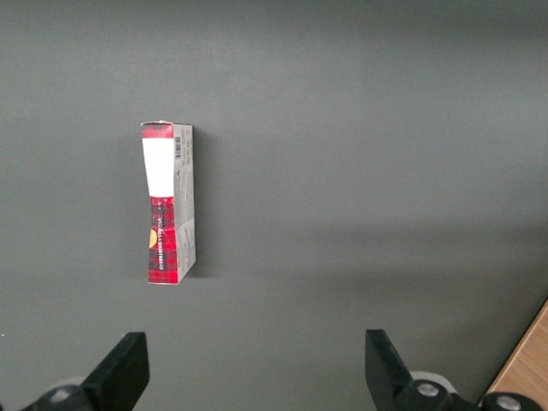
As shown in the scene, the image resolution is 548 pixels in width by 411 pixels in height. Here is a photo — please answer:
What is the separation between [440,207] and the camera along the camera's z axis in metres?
0.55

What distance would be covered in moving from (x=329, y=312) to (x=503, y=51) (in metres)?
0.45

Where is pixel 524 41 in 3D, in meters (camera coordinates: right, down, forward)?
(0.339, -0.221, 0.502)

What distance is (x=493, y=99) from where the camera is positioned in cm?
51.6

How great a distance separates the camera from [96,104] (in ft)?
1.72

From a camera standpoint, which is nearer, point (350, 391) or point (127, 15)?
point (127, 15)

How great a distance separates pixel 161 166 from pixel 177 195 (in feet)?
0.14

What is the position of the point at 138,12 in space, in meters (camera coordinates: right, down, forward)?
(-0.180, -0.257, 0.503)

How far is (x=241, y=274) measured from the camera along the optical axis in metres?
0.57

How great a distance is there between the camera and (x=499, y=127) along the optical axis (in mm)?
524

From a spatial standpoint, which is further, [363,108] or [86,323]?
[86,323]

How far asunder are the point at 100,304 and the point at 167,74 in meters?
0.36

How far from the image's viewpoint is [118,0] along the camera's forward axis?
502 millimetres

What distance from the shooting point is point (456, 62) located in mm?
506

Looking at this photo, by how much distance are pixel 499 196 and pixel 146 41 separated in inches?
21.47

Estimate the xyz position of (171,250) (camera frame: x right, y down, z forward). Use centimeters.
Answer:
(-13.0, 5.8, 47.6)

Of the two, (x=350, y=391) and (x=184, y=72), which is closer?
(x=184, y=72)

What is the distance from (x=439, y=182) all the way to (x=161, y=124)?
39.4 centimetres

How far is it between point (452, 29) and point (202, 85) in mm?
344

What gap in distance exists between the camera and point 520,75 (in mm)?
510

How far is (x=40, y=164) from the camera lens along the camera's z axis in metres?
0.54
